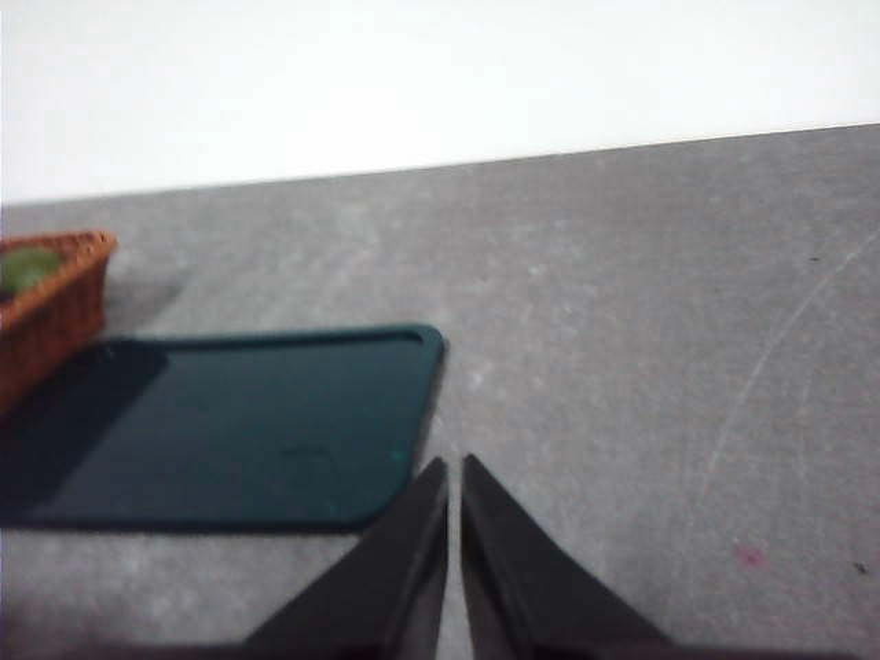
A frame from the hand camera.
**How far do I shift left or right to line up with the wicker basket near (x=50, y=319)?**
left by 26.8 centimetres

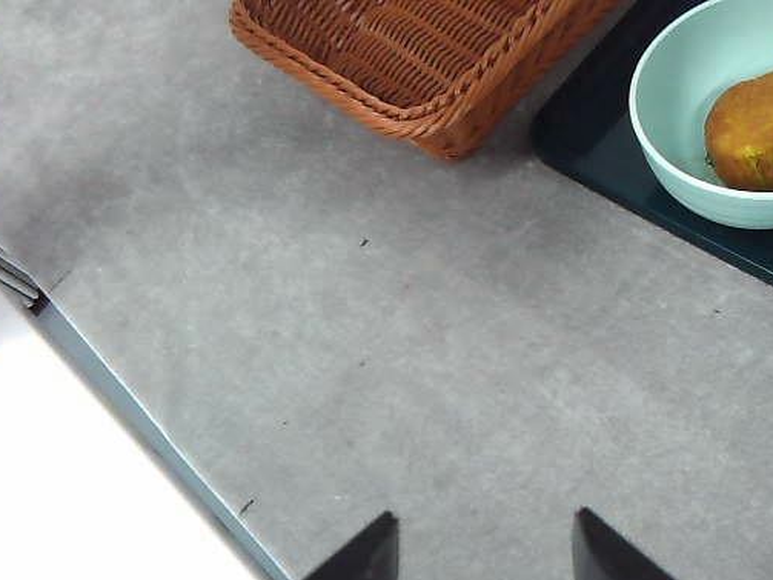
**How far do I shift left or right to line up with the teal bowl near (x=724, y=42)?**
right by 11.8 centimetres

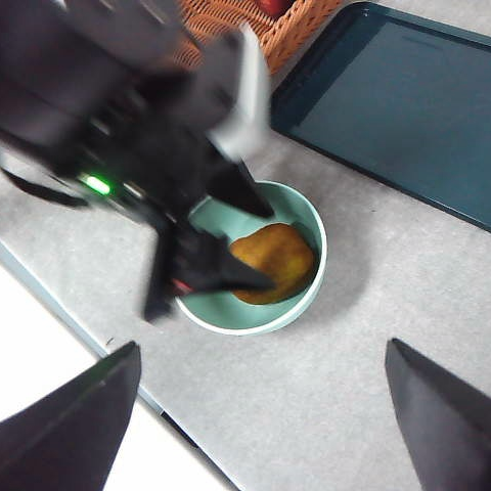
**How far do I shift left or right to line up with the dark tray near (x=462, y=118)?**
right by 16.4 centimetres

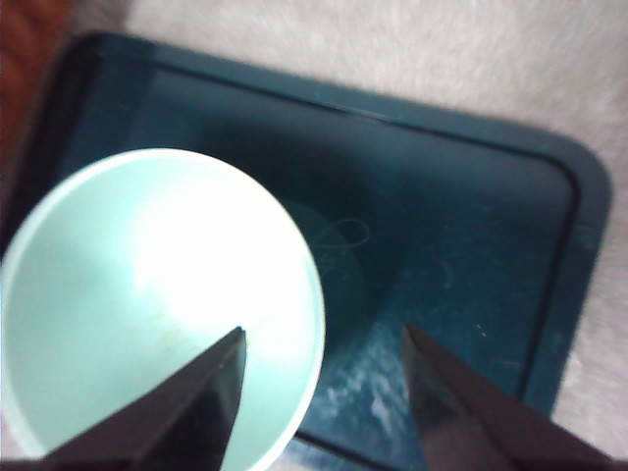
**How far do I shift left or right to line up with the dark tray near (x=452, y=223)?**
right by 5.4 centimetres

